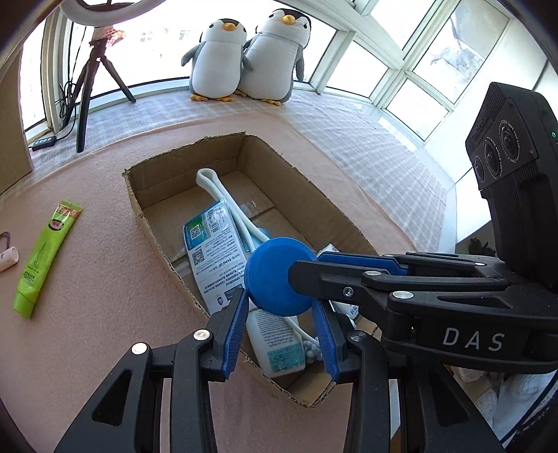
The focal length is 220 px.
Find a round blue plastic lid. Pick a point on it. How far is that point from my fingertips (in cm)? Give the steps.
Where the fingertips would meet: pixel (279, 294), depth ~ 13.1 cm
Round blue plastic lid: pixel (266, 274), depth ~ 12.1 cm
Forward = object depth - fingertip depth = 12.1 - 13.1 = -1.0 cm
Right of the fingertips ~ -0.8 cm
Down from the fingertips ~ -1.4 cm
Straight-line distance = sqrt(forward**2 + right**2 + down**2) = sqrt((-1.0)**2 + (-0.8)**2 + (-1.4)**2) = 1.9 cm
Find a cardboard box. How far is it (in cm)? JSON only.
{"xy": [283, 203], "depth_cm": 27.2}
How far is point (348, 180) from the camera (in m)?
0.398
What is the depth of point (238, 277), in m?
0.175
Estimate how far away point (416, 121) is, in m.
1.083
